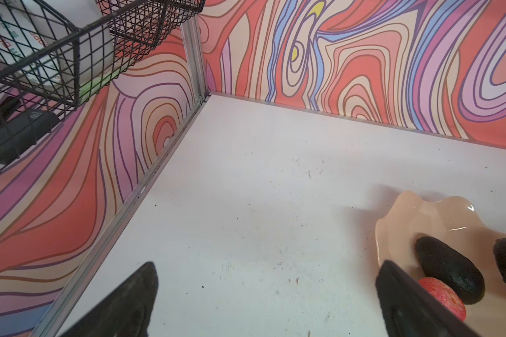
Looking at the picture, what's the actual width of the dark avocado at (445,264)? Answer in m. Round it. about 0.05 m
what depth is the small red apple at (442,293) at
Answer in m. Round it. about 0.29 m
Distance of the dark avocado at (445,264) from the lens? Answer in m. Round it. about 0.32 m
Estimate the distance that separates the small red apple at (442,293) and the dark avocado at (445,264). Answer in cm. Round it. about 5 cm
